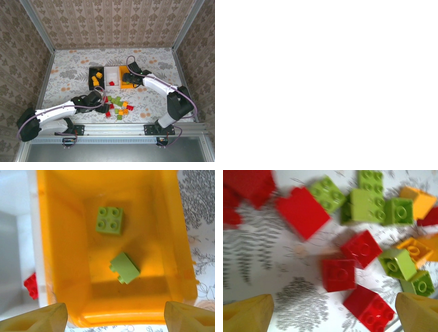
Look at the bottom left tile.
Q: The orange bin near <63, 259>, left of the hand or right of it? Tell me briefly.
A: Measured against the claw, the orange bin near <63, 259> lies left.
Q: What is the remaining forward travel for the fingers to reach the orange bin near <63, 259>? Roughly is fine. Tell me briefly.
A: The axial distance from the jaws to the orange bin near <63, 259> is 6 cm.
